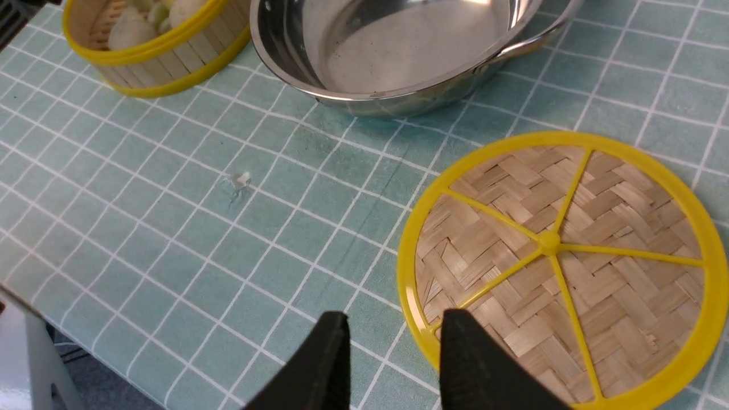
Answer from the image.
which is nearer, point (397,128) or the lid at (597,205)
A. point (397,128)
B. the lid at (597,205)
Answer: B
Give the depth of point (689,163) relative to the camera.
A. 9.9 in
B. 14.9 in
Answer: B
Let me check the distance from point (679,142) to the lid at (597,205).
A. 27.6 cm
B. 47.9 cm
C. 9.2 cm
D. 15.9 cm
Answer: C
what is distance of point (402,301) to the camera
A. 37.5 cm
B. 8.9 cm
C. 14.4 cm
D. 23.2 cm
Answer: A
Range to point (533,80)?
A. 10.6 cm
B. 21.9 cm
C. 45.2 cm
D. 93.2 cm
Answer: C
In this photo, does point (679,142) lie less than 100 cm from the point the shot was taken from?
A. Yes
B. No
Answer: A
